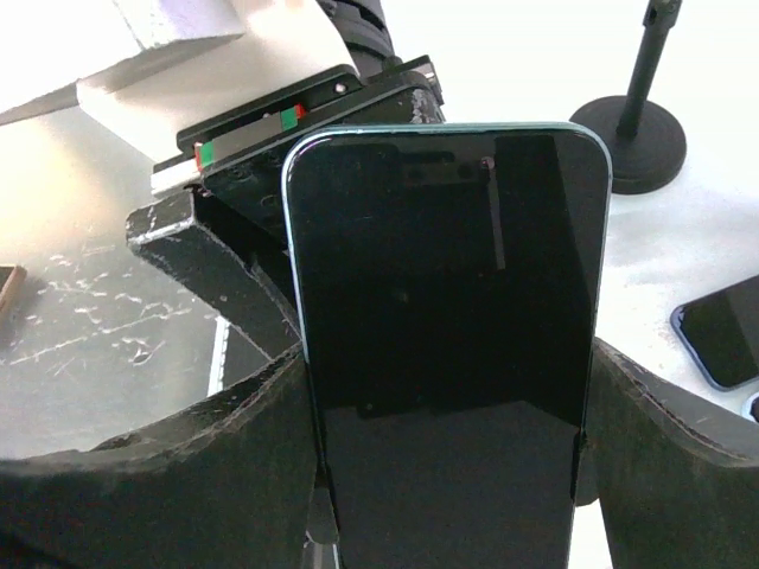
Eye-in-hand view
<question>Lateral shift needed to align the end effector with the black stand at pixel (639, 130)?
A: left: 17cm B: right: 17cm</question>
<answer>B</answer>
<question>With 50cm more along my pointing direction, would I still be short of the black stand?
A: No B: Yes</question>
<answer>A</answer>
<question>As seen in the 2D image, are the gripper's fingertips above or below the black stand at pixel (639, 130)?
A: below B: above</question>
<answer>A</answer>
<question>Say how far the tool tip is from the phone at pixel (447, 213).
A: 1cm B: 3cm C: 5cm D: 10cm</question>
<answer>C</answer>
